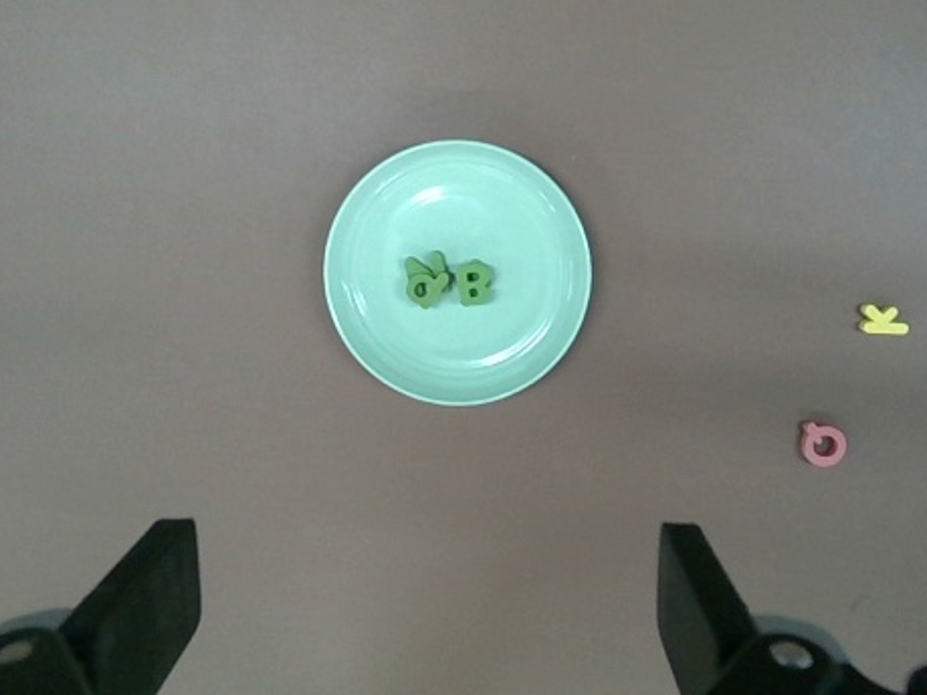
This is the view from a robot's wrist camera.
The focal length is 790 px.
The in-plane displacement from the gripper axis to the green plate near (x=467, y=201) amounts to 0.2 centimetres to the right and 7.7 centimetres up.
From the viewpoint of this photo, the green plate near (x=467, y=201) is 59.8 centimetres away.
